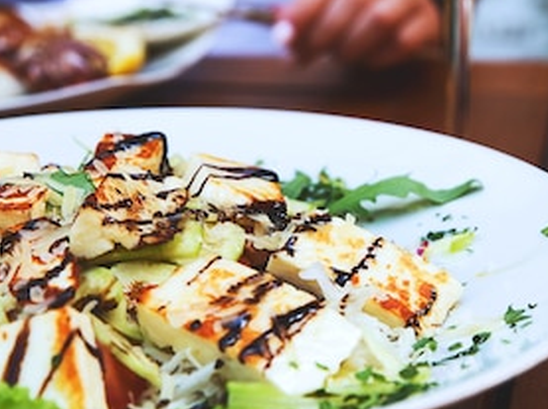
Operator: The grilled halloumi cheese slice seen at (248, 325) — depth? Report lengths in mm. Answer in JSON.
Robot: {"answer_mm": 654}
